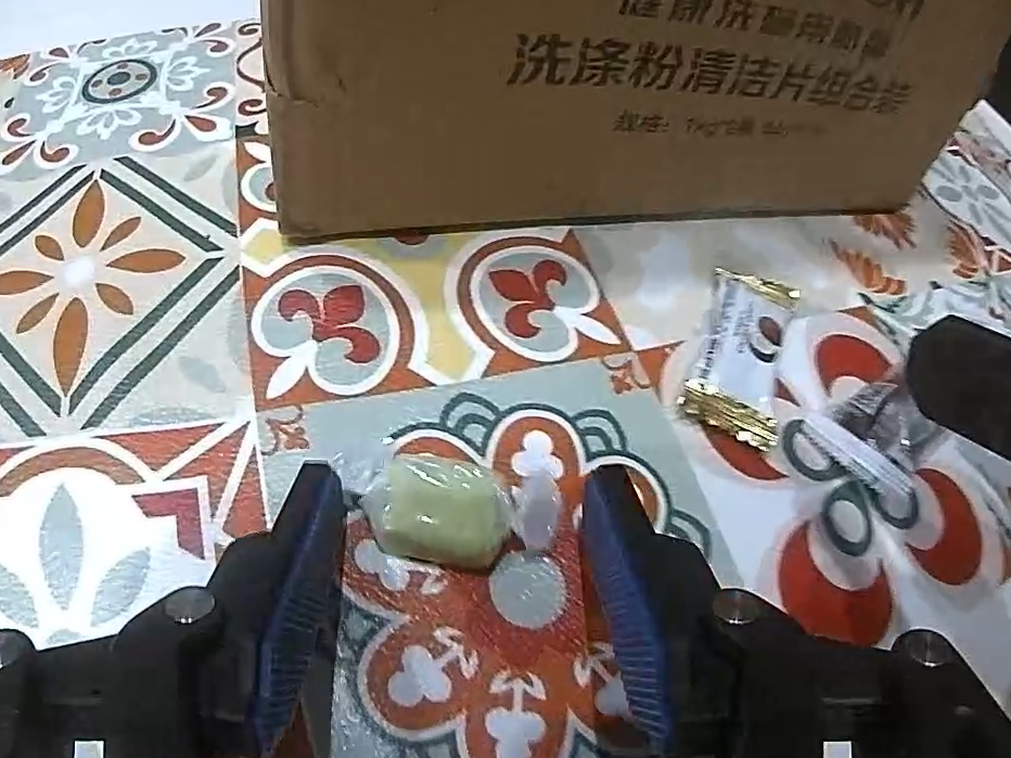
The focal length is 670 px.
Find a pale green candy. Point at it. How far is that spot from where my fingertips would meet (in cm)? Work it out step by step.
Where the fingertips would meet: pixel (460, 486), depth ~ 13.1 cm
Pale green candy: pixel (436, 506), depth ~ 11.9 cm
Forward = object depth - fingertip depth = 11.9 - 13.1 = -1.2 cm
Right of the fingertips ~ -0.4 cm
Down from the fingertips ~ 0.1 cm
Straight-line distance = sqrt(forward**2 + right**2 + down**2) = sqrt((-1.2)**2 + (-0.4)**2 + 0.1**2) = 1.3 cm
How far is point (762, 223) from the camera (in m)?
0.204
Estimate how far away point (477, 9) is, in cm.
12.6
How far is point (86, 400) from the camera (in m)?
0.133
